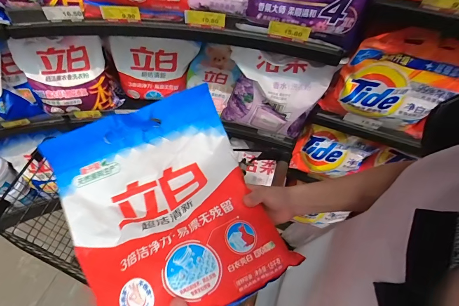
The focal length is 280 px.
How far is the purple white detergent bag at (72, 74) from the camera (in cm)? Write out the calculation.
Edge pixels: (7, 41), (123, 102)
True span ≈ 44.4 cm
Apparent span = √((123 − 7)² + (102 − 41)²) = 131 px
Distance from the camera = focal length × true span ÷ apparent span = 280 × 44.4 ÷ 131 = 94.9 cm
